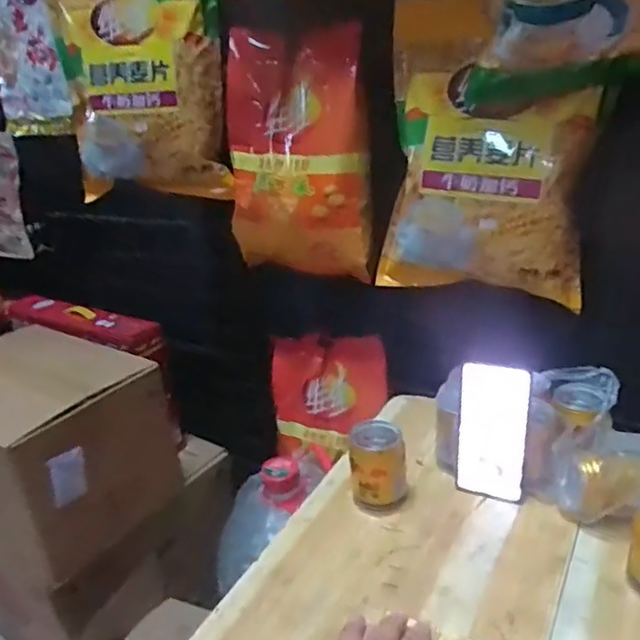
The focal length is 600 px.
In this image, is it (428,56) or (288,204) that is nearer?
(428,56)

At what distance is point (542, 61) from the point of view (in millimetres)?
637

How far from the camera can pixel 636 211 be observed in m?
0.735

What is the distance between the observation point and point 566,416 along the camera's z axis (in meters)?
0.700

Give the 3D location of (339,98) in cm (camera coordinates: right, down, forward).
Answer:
(2.7, -30.6, 83.5)

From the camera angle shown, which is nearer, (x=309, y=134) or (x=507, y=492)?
(x=507, y=492)

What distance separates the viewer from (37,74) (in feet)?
3.342

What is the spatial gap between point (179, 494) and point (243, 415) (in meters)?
0.233

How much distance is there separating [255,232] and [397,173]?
25.0cm

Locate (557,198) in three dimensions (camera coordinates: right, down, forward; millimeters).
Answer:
(286, -146, 726)

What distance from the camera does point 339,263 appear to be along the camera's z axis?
87.7 centimetres

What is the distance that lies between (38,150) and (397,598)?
109.6 centimetres

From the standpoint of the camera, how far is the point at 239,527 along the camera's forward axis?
987 mm

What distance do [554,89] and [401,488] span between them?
18.85 inches

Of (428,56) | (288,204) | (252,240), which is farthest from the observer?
(252,240)

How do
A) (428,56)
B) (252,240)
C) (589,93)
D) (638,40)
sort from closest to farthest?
(638,40) → (589,93) → (428,56) → (252,240)

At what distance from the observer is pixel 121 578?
92.9cm

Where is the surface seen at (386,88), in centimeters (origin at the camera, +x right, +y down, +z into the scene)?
(8.9, -31.1, 80.8)

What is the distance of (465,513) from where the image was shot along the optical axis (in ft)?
2.249

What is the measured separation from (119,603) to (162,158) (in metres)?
0.678

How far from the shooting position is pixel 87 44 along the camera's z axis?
887 mm

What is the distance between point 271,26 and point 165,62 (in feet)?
0.538
